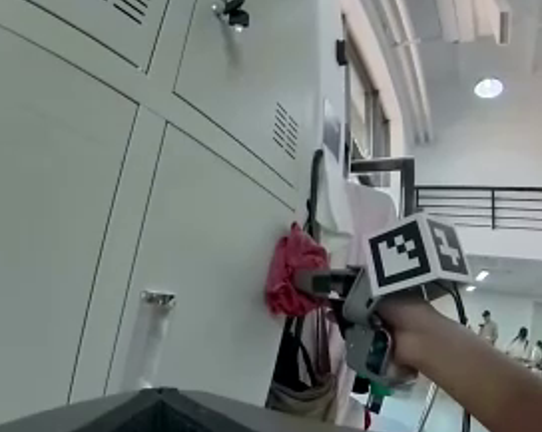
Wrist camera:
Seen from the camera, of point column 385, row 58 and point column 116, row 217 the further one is point column 385, row 58.
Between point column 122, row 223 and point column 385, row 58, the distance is 501.8 cm.
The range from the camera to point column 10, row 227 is 13.2 cm.
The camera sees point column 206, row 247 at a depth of 29.1 cm.
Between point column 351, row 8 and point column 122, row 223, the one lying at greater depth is point column 351, row 8.
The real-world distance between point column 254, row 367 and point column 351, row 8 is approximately 442.7 cm.
